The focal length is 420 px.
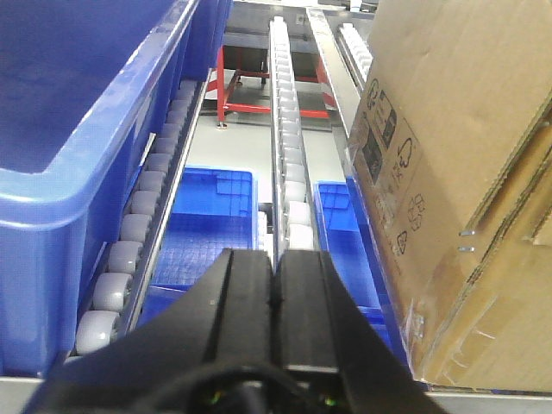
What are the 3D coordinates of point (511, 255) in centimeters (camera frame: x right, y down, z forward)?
(12.3, 3.5, 21.3)

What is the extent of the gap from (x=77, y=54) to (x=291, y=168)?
1.118 ft

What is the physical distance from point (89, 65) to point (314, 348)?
1.969 feet

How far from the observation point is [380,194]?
0.388 metres

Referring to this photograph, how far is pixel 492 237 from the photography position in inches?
8.45

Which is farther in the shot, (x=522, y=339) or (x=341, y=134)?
(x=341, y=134)

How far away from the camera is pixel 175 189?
0.472 m

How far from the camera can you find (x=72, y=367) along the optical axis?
0.209ft

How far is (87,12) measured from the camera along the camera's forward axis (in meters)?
0.563

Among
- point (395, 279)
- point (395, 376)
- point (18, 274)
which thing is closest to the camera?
point (395, 376)

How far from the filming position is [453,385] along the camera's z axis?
0.914ft

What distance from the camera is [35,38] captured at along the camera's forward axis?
0.575 meters

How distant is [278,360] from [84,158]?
0.139 meters

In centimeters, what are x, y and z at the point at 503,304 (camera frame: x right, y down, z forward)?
(13.0, 6.5, 23.3)

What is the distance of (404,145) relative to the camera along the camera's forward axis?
1.083 feet

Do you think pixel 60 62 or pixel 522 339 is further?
pixel 60 62

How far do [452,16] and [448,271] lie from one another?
0.163 metres
